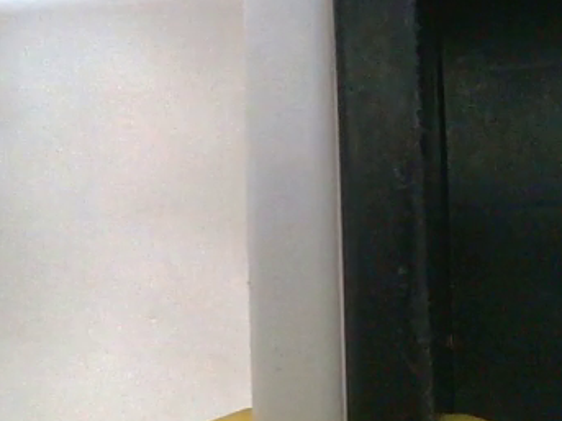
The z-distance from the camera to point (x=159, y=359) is 15.9 cm.
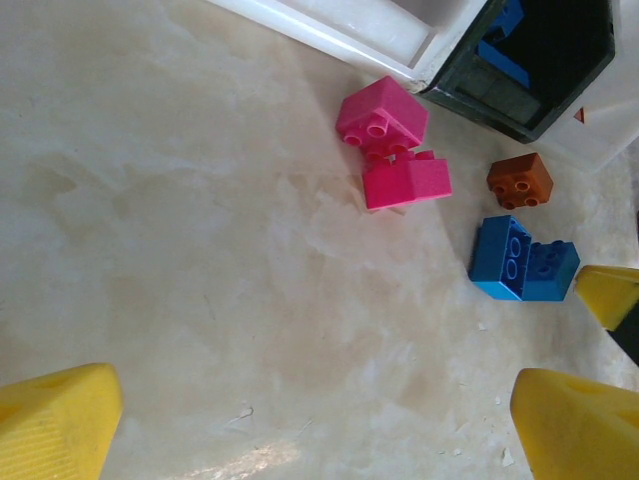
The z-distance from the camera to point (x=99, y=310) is 13.0 cm.
